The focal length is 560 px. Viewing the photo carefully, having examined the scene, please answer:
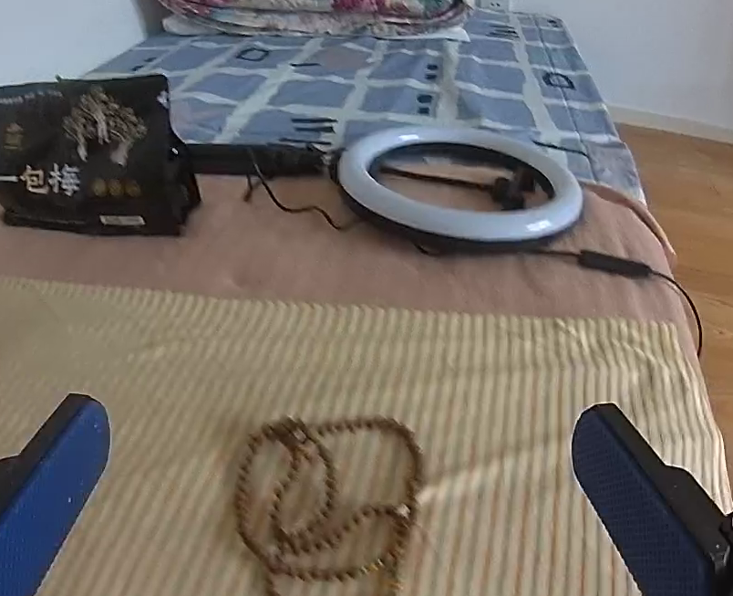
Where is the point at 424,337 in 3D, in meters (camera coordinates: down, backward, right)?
(0.029, -0.406, 0.042)

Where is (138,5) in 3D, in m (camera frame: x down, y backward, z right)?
(-0.674, -1.101, -0.531)

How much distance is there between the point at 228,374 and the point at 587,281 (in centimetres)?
30.7

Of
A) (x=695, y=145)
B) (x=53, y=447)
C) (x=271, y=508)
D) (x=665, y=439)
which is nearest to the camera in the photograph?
(x=53, y=447)

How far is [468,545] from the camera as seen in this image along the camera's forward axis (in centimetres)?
28.6

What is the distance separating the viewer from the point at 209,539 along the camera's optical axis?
0.285 m

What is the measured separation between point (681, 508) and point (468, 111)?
0.772 m

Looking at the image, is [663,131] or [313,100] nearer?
[313,100]

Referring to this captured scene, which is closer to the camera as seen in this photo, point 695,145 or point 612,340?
point 612,340

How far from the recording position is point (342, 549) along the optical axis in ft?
0.933

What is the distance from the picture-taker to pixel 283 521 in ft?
0.969

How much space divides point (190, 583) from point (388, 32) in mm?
1093

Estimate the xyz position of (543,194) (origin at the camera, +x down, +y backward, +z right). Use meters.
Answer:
(-0.103, -0.554, 0.184)

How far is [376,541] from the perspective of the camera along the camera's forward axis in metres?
0.288

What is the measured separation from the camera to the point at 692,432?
0.333 meters

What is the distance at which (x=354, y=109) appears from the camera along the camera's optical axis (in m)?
0.789

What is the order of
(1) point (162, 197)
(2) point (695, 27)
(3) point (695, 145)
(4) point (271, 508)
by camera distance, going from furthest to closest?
(3) point (695, 145) → (2) point (695, 27) → (1) point (162, 197) → (4) point (271, 508)

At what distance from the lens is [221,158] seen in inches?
23.39

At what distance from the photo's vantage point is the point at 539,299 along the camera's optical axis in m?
0.444

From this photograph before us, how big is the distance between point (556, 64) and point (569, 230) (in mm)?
669

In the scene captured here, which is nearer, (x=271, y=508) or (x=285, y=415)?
(x=271, y=508)

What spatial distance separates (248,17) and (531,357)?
1.026 metres

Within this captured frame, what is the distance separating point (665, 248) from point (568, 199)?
12.9 cm
